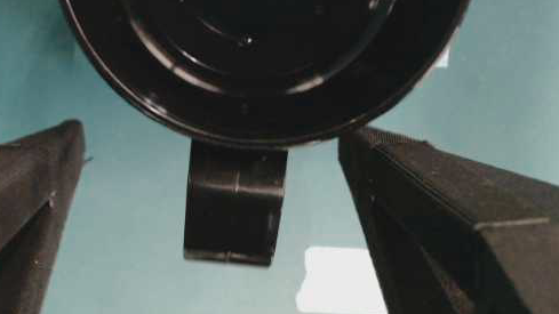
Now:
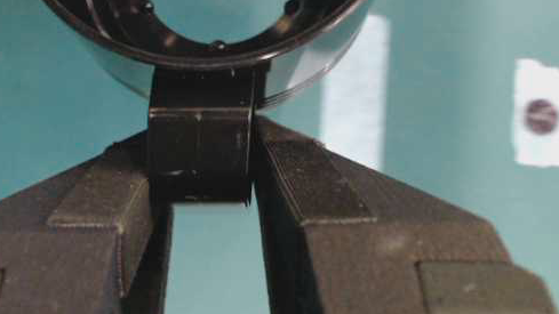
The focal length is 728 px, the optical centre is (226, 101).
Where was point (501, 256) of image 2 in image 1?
on the gripper
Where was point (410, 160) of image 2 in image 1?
[487, 50]
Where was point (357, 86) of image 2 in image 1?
out of view
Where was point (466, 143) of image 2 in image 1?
[554, 31]
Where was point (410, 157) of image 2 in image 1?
[487, 46]
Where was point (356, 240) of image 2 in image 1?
on the gripper
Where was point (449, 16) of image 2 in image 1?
out of view
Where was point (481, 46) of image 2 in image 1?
out of view
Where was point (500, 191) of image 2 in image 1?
out of view
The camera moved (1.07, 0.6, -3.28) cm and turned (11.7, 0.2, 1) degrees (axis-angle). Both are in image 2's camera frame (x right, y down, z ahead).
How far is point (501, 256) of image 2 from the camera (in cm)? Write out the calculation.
Match in image 1: it moves with the camera, so can't triangulate
Depth ≈ 7.9 cm
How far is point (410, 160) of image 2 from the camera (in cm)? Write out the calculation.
Match in image 1: (487, 50)
Lens distortion: small
Without the rotation = (487, 50) rotated by (-11.7, -0.2, -1) degrees = (486, 195)
Parallax in x = 486 − 410 = 76 px
Pixels from centre = 486 − 226 = 260 px
Depth = (focal length × move right − pixels from centre × move ahead) / parallax = (728 × 1.07 − 260 × (-3.28)) / 76 = (778.96 − (-852.8)) / 76 = 1631.76 / 76 = 21.5 cm
